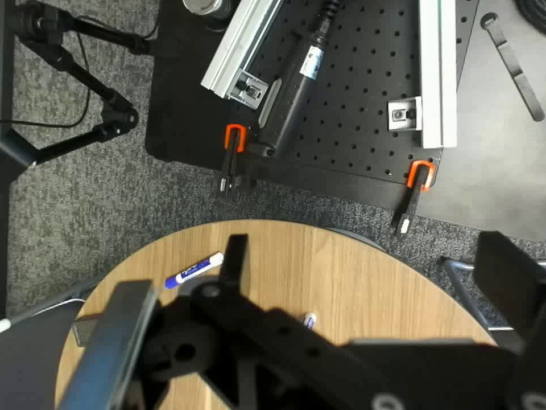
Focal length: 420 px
how much further is point (305, 169) than point (411, 345) from the cam
(in centimetres) Answer: 50.4
i need the depth for point (104, 31)
(in centimetres) Answer: 56.1
What is the distance between the camera and point (90, 197)? (in centimetres) Answer: 169.2
Checking: how far is point (238, 68) from my camera right now? (in centimetres) Answer: 58.3
Please report the distance between the lens and point (185, 362). (in centimetres) Answer: 11.6
What distance is point (74, 233) from the camera at? (in centimetres) Answer: 174.8
